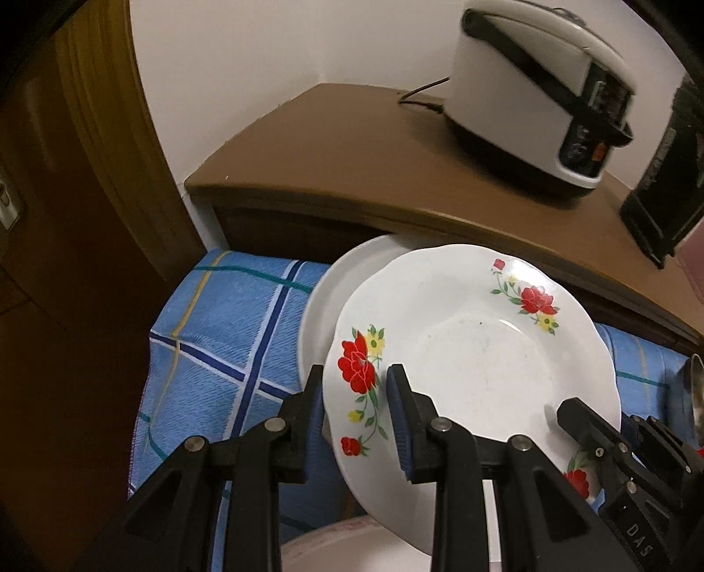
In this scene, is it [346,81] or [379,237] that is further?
[346,81]

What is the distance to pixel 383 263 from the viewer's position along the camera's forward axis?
20.8 centimetres

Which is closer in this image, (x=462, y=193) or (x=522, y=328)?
(x=522, y=328)

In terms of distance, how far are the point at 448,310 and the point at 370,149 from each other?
17.6cm

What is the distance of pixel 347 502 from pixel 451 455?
0.101 m

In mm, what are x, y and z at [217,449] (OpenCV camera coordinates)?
(-44, 47, 69)

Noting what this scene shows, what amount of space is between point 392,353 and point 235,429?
0.107 m

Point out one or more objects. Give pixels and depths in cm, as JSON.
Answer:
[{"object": "plain white plate", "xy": [324, 291], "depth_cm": 19.0}, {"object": "flowered white plate", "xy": [467, 352], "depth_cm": 15.2}]

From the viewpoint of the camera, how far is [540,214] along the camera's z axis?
20.2 centimetres

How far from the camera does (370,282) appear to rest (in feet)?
0.470

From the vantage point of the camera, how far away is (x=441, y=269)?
0.519ft

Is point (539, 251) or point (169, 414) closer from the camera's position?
point (169, 414)

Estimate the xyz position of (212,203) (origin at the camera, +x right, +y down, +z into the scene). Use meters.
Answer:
(-0.136, -0.095, 0.221)

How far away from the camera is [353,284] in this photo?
0.198m

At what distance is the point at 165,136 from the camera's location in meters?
0.154

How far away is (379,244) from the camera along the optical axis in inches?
8.38

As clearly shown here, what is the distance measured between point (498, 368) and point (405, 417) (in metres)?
0.094

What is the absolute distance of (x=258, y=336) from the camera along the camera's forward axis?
0.175 meters
